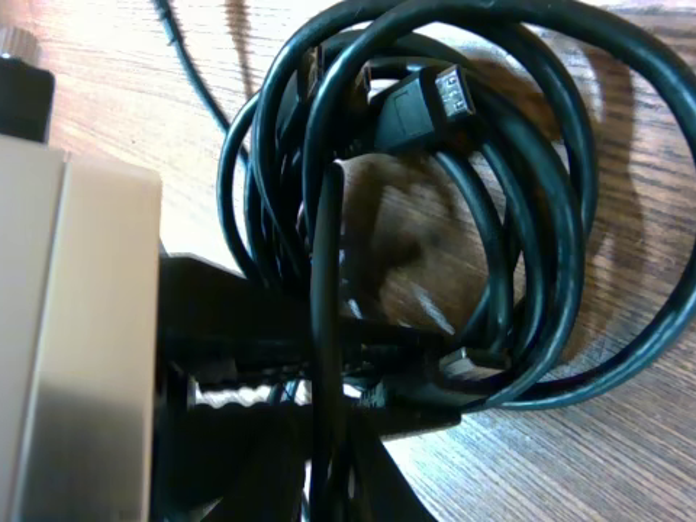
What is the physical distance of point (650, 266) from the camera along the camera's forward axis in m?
0.10

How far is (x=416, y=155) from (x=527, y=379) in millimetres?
70

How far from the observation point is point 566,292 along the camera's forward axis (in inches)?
4.05

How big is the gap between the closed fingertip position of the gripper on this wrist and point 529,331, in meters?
0.05

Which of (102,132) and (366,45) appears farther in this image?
(102,132)

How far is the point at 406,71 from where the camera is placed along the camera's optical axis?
11.7 centimetres

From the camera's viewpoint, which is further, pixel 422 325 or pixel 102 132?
pixel 102 132

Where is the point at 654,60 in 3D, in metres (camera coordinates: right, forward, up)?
(0.052, 0.082, 0.034)

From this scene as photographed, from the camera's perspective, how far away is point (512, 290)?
0.377 feet

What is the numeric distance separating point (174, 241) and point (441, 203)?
0.699 feet

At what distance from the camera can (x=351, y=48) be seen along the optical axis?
101 millimetres

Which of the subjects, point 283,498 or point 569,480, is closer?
point 283,498

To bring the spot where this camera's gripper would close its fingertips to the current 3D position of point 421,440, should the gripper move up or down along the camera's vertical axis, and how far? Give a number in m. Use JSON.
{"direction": "down", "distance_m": 0.029}

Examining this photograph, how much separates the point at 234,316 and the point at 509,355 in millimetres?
67

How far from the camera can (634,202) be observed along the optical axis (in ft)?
0.34

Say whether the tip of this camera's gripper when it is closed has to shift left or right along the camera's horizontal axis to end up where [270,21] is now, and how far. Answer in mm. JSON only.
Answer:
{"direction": "left", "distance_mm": 25}

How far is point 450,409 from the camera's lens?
125mm

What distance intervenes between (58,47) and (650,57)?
18.90 inches

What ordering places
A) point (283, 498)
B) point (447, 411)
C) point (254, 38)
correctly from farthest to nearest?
point (254, 38) > point (447, 411) > point (283, 498)

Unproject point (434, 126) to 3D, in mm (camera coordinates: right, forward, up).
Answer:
(19, 103, 29)

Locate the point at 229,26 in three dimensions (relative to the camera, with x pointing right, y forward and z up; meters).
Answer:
(-0.051, 0.200, 0.102)

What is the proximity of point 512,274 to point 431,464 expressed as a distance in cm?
8.7

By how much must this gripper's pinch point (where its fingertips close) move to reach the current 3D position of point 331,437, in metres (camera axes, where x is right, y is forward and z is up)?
(0.002, -0.009, 0.003)

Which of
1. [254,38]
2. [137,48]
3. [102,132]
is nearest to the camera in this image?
[254,38]

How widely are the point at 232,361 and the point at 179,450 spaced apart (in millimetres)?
26

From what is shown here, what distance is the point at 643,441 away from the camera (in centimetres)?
11.2

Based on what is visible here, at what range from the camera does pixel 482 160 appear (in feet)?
0.40
